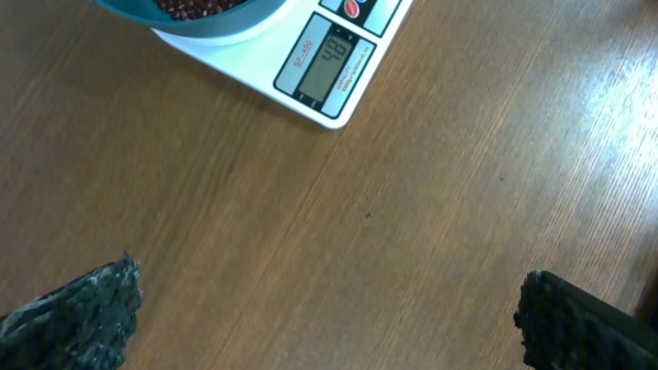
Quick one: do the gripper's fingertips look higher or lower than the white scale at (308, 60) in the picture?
lower
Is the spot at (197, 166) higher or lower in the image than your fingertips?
higher
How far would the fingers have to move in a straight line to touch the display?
244 millimeters
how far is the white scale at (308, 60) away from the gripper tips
241 millimeters
